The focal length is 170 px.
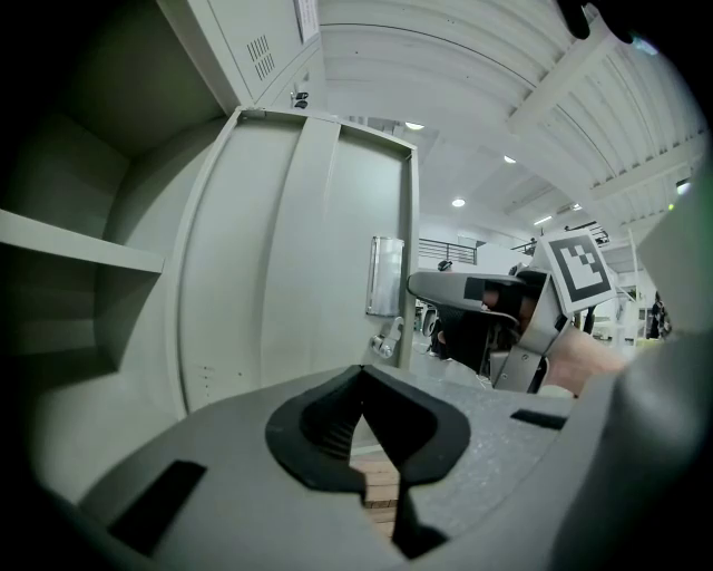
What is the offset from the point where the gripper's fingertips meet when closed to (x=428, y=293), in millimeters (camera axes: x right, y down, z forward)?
(57, -44, 39)

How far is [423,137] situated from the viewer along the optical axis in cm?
351.8

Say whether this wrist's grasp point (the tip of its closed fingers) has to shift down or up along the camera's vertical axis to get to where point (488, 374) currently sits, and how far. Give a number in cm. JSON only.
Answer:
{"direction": "down", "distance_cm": 4.0}

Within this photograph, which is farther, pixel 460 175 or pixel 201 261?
pixel 460 175

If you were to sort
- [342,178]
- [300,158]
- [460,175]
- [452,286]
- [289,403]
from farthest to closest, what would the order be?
[460,175]
[342,178]
[300,158]
[452,286]
[289,403]

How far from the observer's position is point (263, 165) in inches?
5.95

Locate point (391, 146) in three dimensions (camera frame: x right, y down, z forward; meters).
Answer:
(0.047, -0.194, 0.196)

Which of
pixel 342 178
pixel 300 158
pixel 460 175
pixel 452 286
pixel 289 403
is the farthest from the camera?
pixel 460 175

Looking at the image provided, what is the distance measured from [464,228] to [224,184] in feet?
24.012

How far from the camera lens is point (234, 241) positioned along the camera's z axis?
0.477ft

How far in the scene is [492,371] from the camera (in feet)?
0.372

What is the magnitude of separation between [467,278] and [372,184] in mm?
156

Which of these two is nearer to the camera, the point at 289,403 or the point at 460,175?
the point at 289,403

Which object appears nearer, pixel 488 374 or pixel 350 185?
pixel 488 374

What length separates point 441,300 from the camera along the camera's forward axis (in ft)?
0.460

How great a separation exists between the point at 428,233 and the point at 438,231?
1.369 feet

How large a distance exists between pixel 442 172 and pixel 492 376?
5.950 m

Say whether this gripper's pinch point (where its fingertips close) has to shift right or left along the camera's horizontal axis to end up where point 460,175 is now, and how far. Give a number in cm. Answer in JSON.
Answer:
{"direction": "right", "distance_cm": 308.4}

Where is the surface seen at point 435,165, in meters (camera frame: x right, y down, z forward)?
(2.291, -3.530, 4.145)

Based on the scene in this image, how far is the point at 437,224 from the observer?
624.4 cm

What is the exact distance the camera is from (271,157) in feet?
0.503

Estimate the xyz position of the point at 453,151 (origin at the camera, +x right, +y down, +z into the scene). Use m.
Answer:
(2.586, -3.589, 3.468)

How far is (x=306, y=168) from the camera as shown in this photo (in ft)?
0.512

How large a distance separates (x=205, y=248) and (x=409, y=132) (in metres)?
5.422

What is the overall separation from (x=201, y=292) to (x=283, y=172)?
155 mm

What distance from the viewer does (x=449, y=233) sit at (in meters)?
6.068

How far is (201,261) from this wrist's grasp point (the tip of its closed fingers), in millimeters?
190
